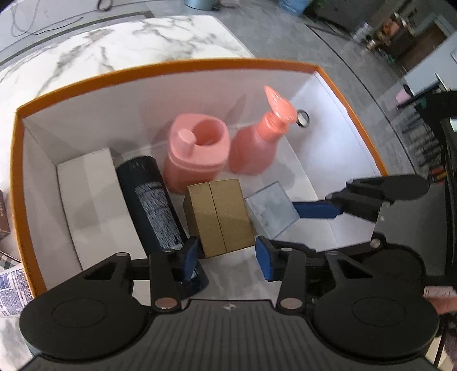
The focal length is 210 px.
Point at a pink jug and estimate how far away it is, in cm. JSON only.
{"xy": [197, 151], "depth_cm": 16.8}
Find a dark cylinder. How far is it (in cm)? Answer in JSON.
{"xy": [151, 205], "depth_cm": 17.6}
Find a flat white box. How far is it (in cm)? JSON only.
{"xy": [85, 194], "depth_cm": 15.8}
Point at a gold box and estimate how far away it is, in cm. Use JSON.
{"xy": [220, 216], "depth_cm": 16.8}
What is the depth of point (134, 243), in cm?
16.3
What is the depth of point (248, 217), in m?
0.178
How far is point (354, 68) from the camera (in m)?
1.606
